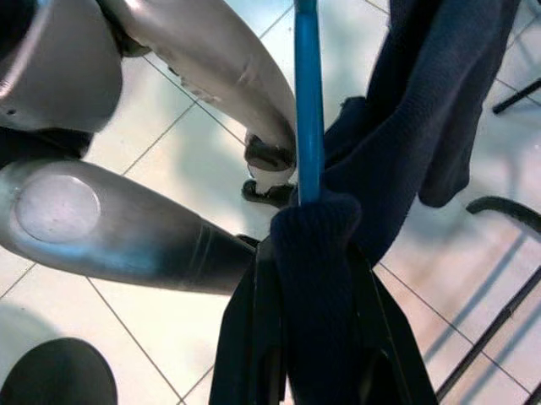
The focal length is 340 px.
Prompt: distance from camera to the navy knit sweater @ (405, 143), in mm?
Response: The camera is 100 millimeters from the navy knit sweater @ (405, 143).

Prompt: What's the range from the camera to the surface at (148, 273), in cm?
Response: Around 30.3 centimeters.

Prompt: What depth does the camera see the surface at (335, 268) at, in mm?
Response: 74 millimeters.

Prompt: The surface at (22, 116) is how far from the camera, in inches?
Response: 9.3 inches from the camera.

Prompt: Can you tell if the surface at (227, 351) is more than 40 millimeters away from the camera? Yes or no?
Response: yes

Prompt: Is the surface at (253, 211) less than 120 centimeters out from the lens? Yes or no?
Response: yes

